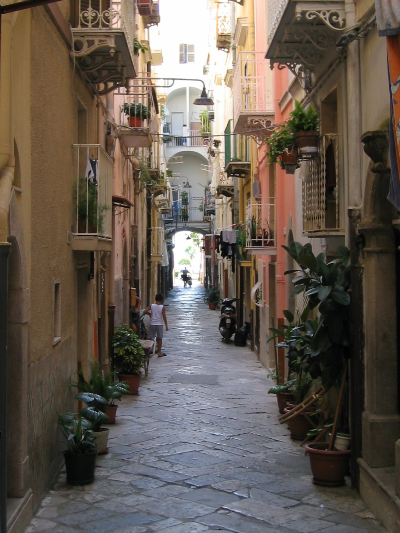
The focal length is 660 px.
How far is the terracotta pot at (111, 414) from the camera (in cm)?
999.2
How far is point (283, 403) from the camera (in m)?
10.66
